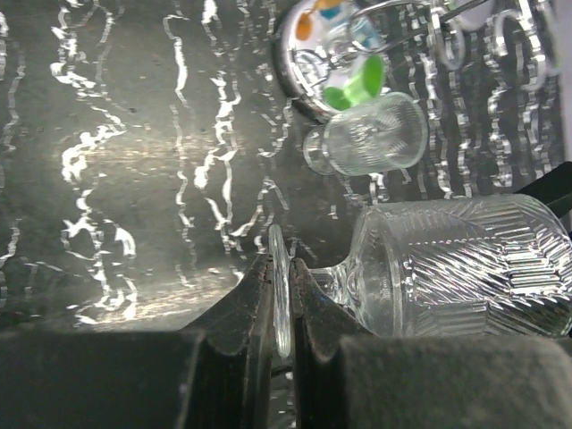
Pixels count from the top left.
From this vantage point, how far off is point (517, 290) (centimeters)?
approx. 15.3 cm
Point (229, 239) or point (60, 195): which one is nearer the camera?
point (60, 195)
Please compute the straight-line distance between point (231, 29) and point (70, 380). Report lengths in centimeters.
approx. 40.6 cm
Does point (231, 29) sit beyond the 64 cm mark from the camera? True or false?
false
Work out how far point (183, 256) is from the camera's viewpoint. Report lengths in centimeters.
approx. 35.5 cm
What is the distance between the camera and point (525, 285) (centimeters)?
approx. 15.3 cm
